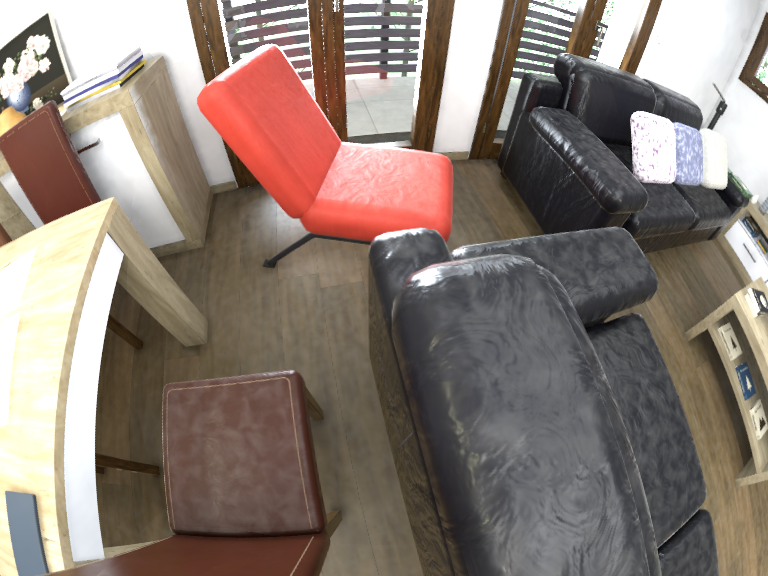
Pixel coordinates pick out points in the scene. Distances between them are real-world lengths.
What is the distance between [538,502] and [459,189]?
70.15 inches

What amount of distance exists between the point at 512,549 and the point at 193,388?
753 mm

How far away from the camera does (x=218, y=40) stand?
1.025 metres

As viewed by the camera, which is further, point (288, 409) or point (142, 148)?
point (142, 148)

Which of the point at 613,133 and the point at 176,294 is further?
the point at 613,133

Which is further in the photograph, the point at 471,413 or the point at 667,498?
the point at 667,498

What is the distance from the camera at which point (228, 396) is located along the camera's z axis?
688 millimetres

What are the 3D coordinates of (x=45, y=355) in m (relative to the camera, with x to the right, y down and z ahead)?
(-0.725, 0.145, 0.419)

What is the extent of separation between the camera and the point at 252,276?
4.743ft

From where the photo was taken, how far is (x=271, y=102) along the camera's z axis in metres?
0.933

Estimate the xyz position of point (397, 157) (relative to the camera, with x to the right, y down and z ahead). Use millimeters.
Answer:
(56, -542, 1285)

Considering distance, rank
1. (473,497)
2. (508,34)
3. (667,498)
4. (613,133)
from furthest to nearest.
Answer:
(613,133) → (508,34) → (667,498) → (473,497)

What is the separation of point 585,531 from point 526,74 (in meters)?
1.852

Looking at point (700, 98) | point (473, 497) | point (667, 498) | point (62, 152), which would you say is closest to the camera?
point (473, 497)

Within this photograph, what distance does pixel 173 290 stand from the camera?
102.0 cm

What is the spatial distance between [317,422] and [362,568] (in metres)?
0.571

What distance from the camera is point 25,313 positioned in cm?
46.3

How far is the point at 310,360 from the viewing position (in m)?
1.243

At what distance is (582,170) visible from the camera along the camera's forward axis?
1.132 m

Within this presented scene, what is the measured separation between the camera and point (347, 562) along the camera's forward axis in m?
0.834

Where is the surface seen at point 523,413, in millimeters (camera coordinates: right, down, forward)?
(148, 133, 308)

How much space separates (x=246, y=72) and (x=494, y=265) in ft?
3.194

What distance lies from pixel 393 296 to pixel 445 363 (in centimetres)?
24.9
